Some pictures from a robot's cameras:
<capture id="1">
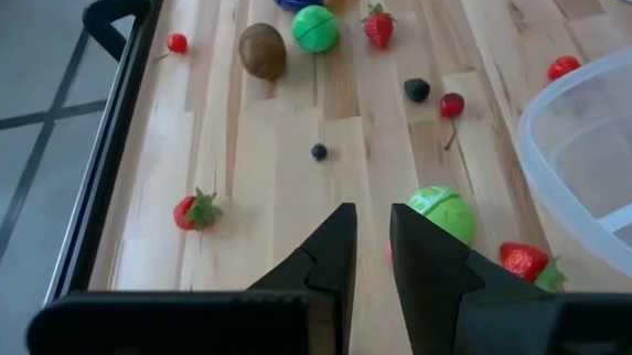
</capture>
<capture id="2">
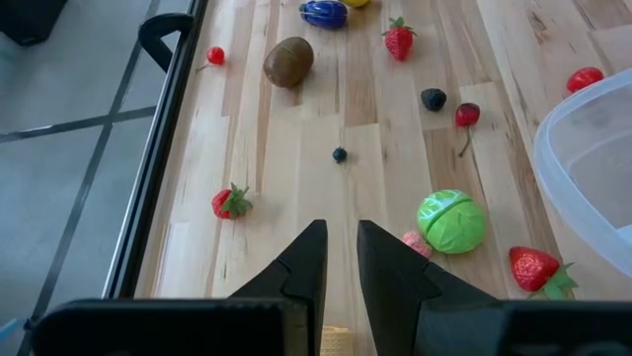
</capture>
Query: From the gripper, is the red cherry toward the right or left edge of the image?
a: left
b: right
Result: b
